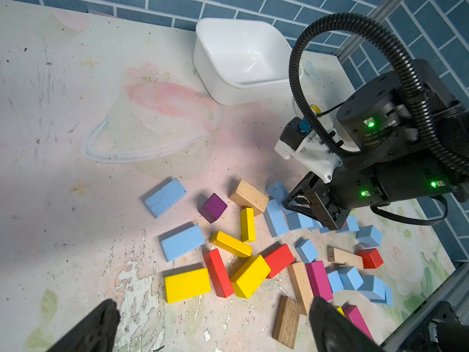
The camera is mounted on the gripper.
[request] how much to move the arm left or right and up or down so it lines up with the white tub @ 205,79
Answer in inches. Use a full sentence.
[reply] Depth aside, aligning with the white tub @ 205,79 needs a move of 0.6 inches left and 3.6 inches up.
[request] Need depth of the dark wooden block @ 286,323 from the camera. Answer in inches. Use a full sentence.
[reply] The camera sees the dark wooden block @ 286,323 at a depth of 11.6 inches.
[request] How far is the blue building blocks @ 182,242 from where the fingertips are? Answer in inches. Use a full sentence.
[reply] The blue building blocks @ 182,242 lies roughly 7.6 inches from the fingertips.
